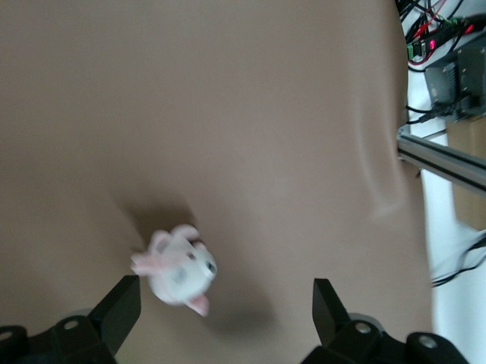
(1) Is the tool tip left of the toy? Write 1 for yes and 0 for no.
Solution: 0
